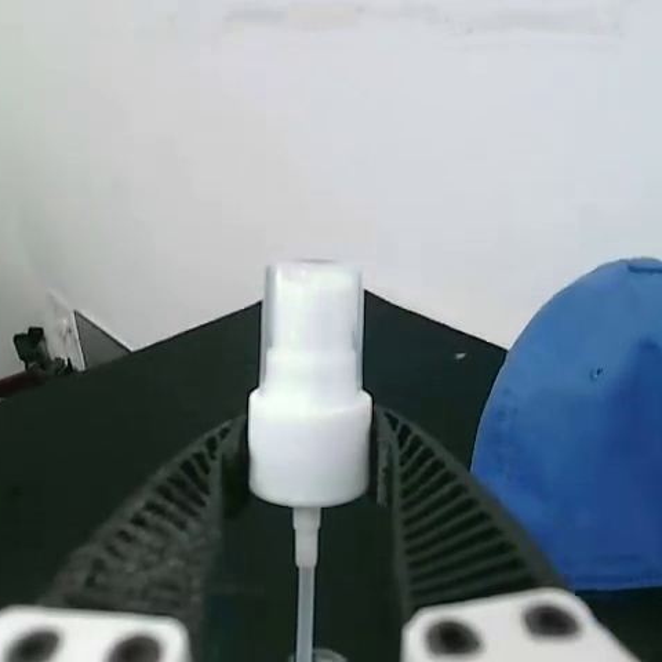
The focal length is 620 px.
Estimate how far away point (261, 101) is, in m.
0.584
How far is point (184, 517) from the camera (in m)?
0.098
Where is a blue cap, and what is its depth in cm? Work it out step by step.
Location: (644, 429)
Edges: (633, 259), (633, 589)
Apparent size = 589 - 259 = 330 px
True size: about 13.3 cm
Distance = focal length * true size / apparent size = 620 * 13.3 / 330 = 25.0 cm
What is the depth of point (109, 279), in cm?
96.2
